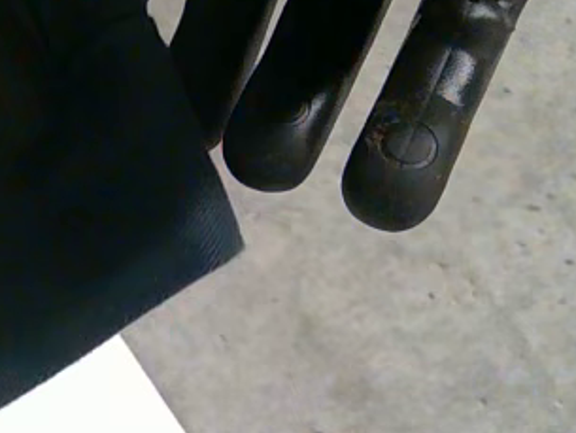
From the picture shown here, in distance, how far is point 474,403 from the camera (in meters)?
0.665

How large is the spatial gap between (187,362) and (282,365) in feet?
0.292

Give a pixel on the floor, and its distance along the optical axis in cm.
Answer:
[510,422], 66.3 cm

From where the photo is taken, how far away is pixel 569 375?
65.1cm

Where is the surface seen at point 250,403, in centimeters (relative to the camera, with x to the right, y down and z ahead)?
(-3.6, 17.3, 69.5)

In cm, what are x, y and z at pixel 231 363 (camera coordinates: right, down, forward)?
(-5.3, 13.7, 69.3)

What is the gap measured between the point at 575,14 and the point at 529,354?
274 millimetres

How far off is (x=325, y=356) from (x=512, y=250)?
0.592 ft

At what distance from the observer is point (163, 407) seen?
2.283 feet

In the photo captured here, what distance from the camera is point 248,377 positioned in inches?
27.24

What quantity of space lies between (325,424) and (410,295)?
141mm

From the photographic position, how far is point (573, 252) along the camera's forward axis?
63.9cm

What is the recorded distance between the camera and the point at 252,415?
696mm

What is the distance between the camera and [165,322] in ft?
2.290

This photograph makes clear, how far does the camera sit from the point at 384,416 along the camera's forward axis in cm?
67.8
